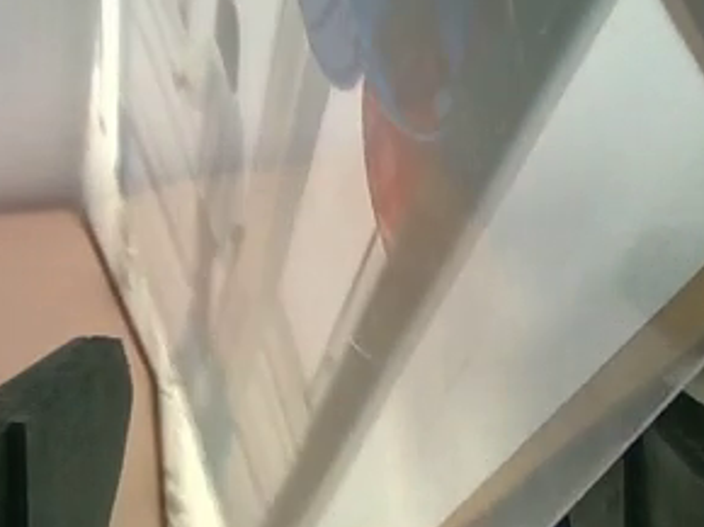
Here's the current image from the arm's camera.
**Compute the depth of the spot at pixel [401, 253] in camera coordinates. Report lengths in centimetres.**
21.5 cm

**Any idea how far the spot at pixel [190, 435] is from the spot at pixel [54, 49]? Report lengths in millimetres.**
225 mm

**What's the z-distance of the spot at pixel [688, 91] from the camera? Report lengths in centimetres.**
12.6 cm

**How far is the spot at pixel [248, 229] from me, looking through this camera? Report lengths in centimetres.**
31.2 cm

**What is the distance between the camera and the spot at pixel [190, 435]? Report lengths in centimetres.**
51.5 cm

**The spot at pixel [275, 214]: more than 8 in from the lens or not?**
yes

